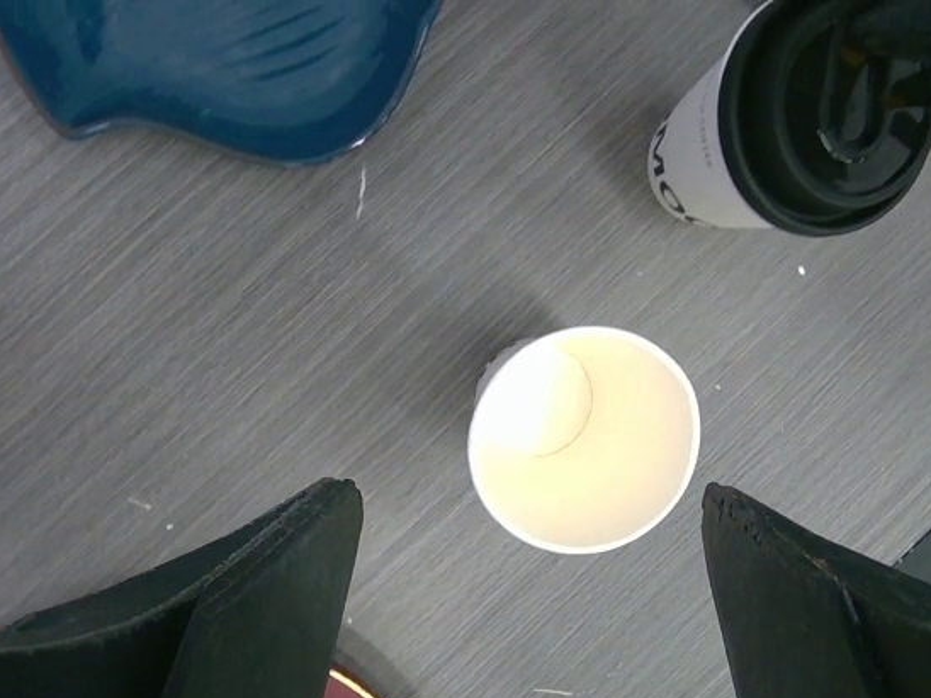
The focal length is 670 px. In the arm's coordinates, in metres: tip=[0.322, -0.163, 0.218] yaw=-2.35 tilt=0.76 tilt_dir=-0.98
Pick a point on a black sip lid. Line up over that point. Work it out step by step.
Black sip lid: at (826, 119)
Spot straight below the gripper: (482, 427)
Offset right in the image: about 0.114 m
Offset up in the image: about 0.105 m
Image right, in the arm's axes = (cos(yaw), sin(yaw)) = (cos(-2.35), sin(-2.35)) = (-0.703, -0.711)
Image up, in the arm's axes = (-sin(yaw), cos(yaw)) = (0.711, -0.703)
Move = offset right * image right + offset up * image up = 0.114 * (-0.703, -0.711) + 0.105 * (0.711, -0.703) = (-0.005, -0.155) m
Target = tip + move = (0.322, -0.163) + (-0.005, -0.155) = (0.317, -0.318) m
Distance to move = sqrt((-0.005)^2 + (-0.155)^2) = 0.155 m
Lined up before the move (within 0.02 m)? 0.155 >= 0.02, so no
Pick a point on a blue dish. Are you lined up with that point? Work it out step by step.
Blue dish: at (276, 80)
Spot straight below the gripper: (482, 427)
Offset right in the image: about -0.080 m
Offset up in the image: about 0.144 m
Image right, in the arm's axes = (cos(yaw), sin(yaw)) = (cos(-2.35), sin(-2.35)) = (-0.703, -0.711)
Image up, in the arm's axes = (-sin(yaw), cos(yaw)) = (0.711, -0.703)
Move = offset right * image right + offset up * image up = -0.080 * (-0.703, -0.711) + 0.144 * (0.711, -0.703) = (0.159, -0.044) m
Target = tip + move = (0.322, -0.163) + (0.159, -0.044) = (0.481, -0.207) m
Distance to move = sqrt(0.159^2 + (-0.044)^2) = 0.165 m
Lined up (within 0.02 m)? 0.165 >= 0.02, so no
